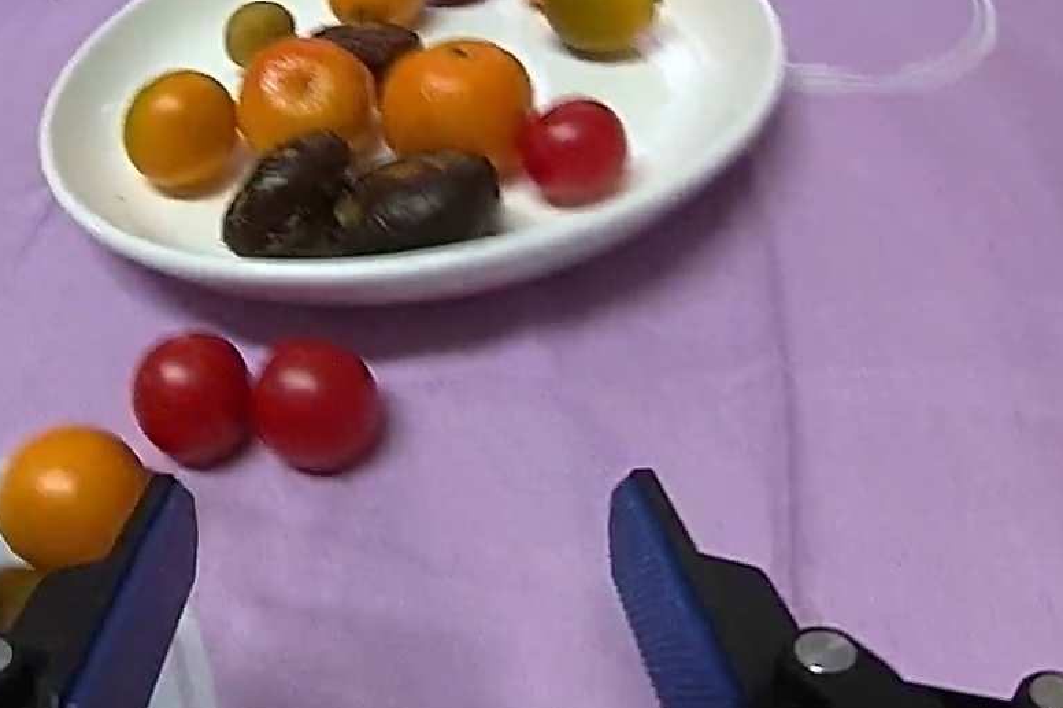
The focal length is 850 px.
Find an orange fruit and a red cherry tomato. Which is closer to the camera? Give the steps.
Orange fruit: pixel (454, 95), depth ≈ 23.2 cm
Red cherry tomato: pixel (317, 404), depth ≈ 18.4 cm
Compare the depths: 18.4 < 23.2
Closer: red cherry tomato
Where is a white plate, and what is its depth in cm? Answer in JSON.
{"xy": [704, 88], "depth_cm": 26.5}
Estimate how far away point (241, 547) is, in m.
0.184
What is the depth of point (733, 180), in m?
0.241
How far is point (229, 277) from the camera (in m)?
0.196
